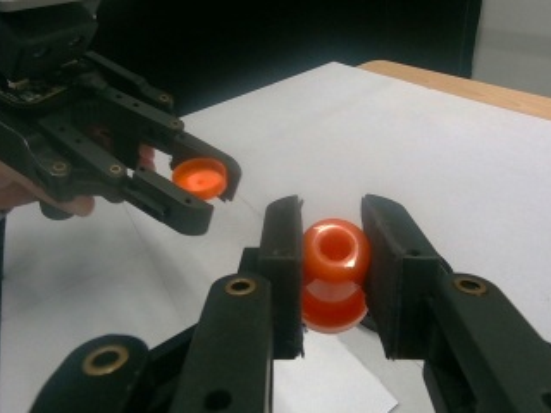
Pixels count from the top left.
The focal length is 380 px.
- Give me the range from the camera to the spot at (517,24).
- 1376 mm.
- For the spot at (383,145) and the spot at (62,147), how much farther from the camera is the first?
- 201 mm.
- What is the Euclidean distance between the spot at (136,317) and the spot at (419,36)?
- 1300 mm.
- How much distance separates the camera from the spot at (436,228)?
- 270 mm.
